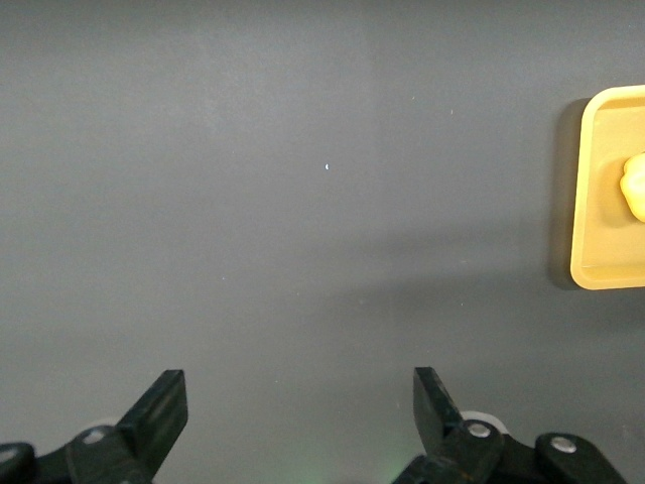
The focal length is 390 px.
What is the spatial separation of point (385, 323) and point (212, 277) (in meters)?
0.263

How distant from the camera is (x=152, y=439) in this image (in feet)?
0.402

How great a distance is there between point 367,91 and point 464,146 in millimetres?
148

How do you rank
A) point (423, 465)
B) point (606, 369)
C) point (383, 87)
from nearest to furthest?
point (423, 465) < point (383, 87) < point (606, 369)

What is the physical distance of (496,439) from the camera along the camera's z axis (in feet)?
0.334

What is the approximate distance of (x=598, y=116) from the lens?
0.506m

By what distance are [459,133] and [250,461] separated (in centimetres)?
60.2

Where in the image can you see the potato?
(635, 186)

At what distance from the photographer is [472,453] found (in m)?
0.096

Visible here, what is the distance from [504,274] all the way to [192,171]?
463mm

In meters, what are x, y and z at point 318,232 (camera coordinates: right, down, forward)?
(-0.009, -0.020, 0.550)

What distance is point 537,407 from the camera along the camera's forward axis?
613 mm

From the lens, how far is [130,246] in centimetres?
55.7

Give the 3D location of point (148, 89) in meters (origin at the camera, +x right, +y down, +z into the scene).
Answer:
(-0.231, -0.205, 0.506)

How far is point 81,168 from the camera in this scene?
0.532m

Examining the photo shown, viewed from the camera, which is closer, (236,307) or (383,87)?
(383,87)

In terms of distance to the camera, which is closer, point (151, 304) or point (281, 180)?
point (281, 180)

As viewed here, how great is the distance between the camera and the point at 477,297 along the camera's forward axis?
57.1cm
